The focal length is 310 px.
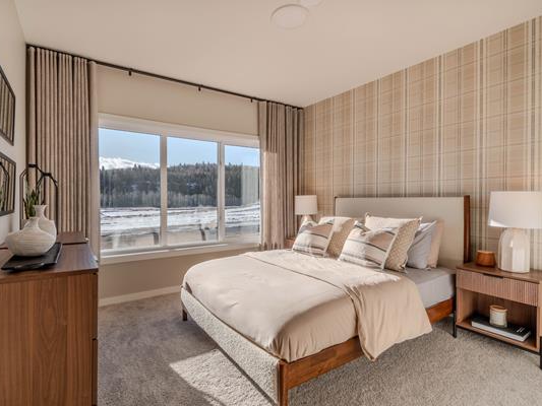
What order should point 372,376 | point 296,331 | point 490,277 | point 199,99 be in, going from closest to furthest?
1. point 296,331
2. point 372,376
3. point 490,277
4. point 199,99

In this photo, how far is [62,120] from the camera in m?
3.07

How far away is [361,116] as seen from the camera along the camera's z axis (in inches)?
158

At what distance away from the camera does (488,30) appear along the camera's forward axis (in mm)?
2756

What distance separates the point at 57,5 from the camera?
2300mm

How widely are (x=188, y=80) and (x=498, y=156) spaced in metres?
3.40

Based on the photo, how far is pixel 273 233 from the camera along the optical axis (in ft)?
15.2

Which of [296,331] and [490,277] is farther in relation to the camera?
[490,277]

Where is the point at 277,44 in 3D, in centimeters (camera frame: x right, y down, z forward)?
(6, -151, 291)

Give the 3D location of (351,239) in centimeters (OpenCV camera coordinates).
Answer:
(77, 35, 298)

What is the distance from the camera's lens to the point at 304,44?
2.91 metres

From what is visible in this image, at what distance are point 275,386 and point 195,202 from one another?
2906mm

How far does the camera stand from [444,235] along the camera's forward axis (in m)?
3.06

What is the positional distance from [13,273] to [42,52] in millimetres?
2769

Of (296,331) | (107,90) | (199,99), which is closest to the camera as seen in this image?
(296,331)

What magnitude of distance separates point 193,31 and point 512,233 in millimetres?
3131

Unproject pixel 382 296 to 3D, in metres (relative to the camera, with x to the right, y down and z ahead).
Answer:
(0.77, 0.65, 2.13)

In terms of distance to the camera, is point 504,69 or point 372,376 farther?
point 504,69

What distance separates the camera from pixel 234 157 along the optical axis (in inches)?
178

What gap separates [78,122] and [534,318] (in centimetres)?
460

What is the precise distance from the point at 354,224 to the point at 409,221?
1.84 feet

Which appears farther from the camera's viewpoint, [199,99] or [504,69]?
[199,99]

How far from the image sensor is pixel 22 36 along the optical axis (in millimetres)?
2699
